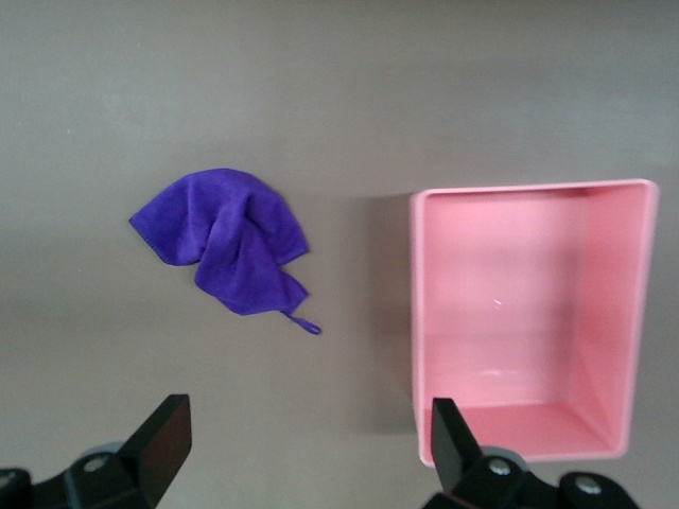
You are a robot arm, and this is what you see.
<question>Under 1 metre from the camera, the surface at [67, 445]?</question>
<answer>yes</answer>
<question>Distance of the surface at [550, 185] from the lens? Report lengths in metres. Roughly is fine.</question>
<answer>0.49 metres</answer>
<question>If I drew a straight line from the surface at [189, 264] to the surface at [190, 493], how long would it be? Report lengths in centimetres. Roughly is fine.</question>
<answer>35 centimetres</answer>
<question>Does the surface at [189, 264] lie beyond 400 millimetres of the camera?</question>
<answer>yes</answer>
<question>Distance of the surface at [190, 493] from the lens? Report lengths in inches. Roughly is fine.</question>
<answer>24 inches</answer>
